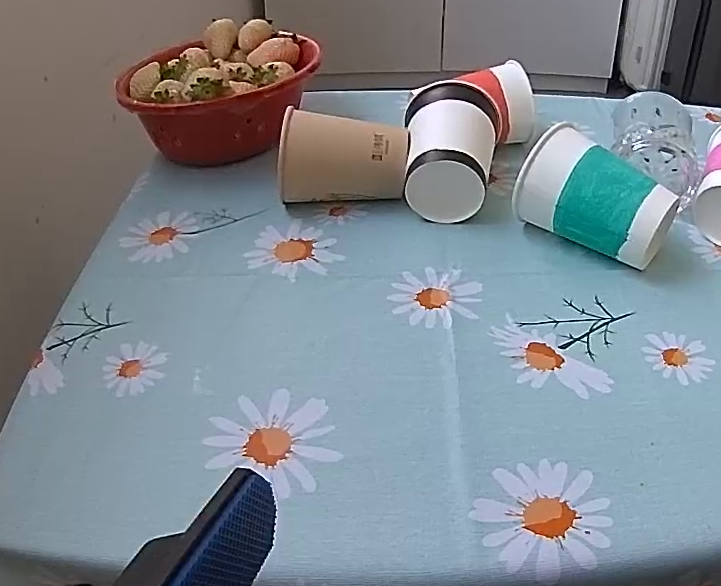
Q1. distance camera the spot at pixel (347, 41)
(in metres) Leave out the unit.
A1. 1.678

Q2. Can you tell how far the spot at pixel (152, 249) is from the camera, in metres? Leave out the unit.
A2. 0.430

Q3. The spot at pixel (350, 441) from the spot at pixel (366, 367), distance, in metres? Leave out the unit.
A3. 0.049

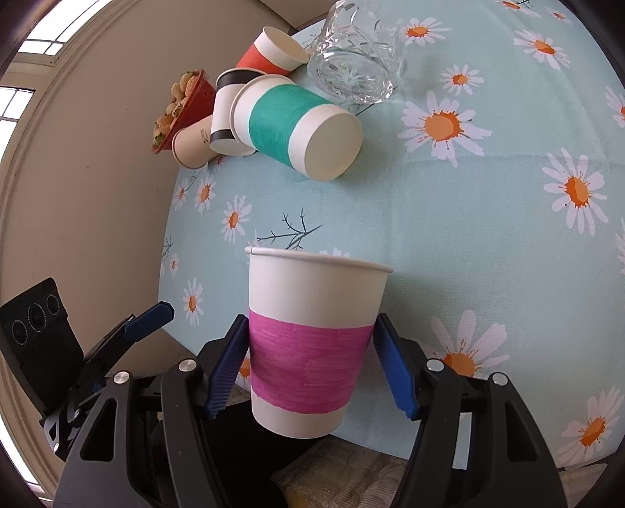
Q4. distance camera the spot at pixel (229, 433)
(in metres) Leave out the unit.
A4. 0.260

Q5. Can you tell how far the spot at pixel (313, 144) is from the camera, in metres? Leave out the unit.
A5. 0.134

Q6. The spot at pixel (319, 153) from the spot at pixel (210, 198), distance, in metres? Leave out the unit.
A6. 0.215

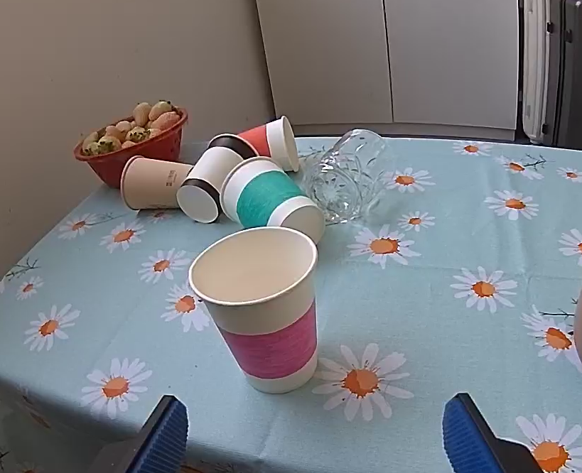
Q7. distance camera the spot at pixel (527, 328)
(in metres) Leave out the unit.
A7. 0.288

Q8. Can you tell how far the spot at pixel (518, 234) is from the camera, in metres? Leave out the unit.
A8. 0.386

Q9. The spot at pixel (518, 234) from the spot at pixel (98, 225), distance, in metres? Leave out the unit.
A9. 0.508

